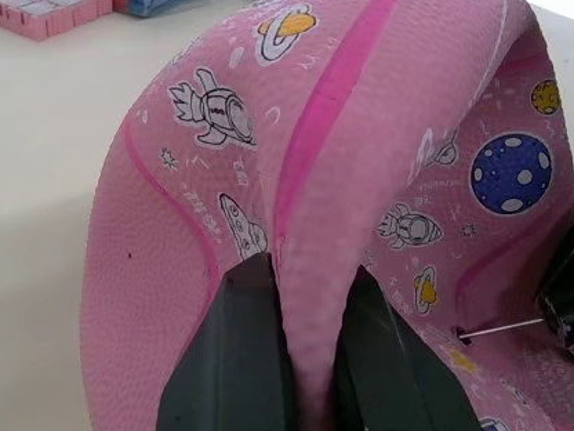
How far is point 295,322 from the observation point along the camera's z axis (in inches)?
2.54

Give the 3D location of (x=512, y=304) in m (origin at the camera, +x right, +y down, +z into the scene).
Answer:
(0.068, 0.027, 0.171)

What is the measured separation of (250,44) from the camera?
0.308 ft

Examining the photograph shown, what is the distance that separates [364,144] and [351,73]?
0.01 m

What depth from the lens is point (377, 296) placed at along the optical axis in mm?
74

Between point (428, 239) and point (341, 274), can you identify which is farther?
point (428, 239)

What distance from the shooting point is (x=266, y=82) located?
8.2 centimetres

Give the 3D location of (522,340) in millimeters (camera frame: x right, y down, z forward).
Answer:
(71, 38, 173)

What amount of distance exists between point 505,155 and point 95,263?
0.11 metres

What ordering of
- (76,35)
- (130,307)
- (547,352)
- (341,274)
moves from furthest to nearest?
1. (76,35)
2. (547,352)
3. (130,307)
4. (341,274)

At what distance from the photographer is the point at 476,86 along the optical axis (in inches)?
3.31

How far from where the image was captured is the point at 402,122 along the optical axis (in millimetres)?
71

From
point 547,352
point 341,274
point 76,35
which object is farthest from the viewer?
point 76,35

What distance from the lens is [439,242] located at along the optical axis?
16.0cm

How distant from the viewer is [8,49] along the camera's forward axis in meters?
0.38

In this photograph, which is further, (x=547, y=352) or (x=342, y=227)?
(x=547, y=352)

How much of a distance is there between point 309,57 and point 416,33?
16mm

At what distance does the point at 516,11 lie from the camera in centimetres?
9.8

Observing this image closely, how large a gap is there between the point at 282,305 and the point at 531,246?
4.75 inches

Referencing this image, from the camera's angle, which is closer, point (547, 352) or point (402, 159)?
point (402, 159)

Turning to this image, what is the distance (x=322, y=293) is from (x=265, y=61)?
41mm

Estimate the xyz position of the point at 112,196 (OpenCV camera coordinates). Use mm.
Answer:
(-44, -5, 134)

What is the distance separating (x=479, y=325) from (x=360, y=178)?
0.13 metres
